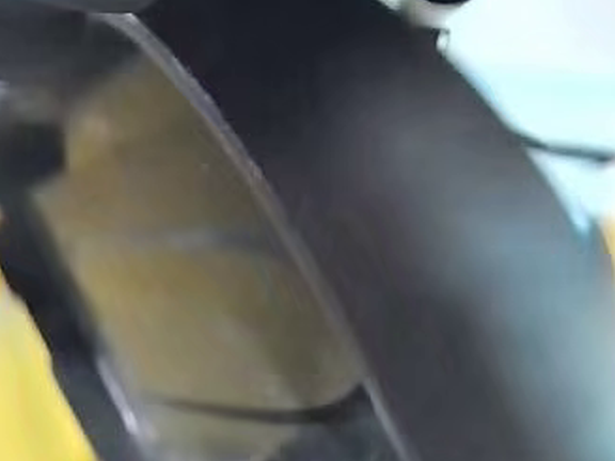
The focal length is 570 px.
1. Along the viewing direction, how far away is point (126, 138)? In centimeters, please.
Roughly 22.6 cm from the viewpoint.
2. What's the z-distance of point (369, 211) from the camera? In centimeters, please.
7.2 cm.
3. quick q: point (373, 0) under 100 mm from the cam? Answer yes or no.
yes
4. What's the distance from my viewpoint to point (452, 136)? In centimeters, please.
Maybe 7.8 cm.
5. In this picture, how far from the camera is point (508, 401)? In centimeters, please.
Point (508, 401) sits about 8.4 cm away.
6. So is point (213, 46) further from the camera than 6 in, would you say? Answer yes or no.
no
